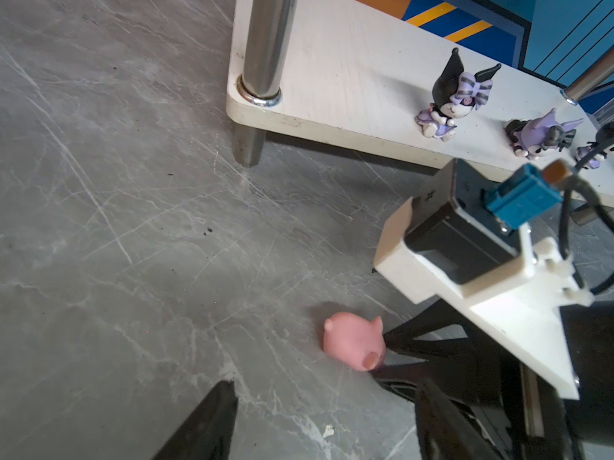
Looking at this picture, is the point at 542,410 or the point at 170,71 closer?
the point at 542,410

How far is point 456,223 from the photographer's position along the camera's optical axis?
0.090 m

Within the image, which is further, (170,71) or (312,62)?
(170,71)

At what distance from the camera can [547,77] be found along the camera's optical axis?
1.928 feet

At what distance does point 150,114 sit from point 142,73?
4.6 centimetres

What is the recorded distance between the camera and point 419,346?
0.638ft

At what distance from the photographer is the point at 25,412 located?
5.75 inches

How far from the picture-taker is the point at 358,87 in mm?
242

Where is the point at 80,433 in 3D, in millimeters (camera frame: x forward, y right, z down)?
(148, -110, 93)

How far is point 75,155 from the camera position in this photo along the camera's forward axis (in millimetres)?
211

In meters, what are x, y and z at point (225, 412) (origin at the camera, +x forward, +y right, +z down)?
(0.088, -0.024, 0.051)

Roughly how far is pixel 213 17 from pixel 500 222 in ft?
1.198

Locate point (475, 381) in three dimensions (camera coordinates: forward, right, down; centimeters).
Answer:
(12.9, 7.9, 6.6)

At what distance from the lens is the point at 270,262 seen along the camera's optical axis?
218 mm

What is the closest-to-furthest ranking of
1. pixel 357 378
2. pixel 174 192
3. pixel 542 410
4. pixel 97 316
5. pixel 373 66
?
pixel 542 410 < pixel 97 316 < pixel 357 378 < pixel 174 192 < pixel 373 66

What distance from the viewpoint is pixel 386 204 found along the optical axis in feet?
0.930

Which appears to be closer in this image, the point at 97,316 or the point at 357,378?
the point at 97,316

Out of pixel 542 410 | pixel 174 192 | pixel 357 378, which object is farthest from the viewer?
pixel 174 192

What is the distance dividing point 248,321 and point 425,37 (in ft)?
1.158

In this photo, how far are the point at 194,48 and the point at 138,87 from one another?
0.255 ft

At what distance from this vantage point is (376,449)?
18.2 cm

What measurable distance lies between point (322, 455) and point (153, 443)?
0.093 m

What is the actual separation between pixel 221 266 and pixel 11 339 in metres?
0.107
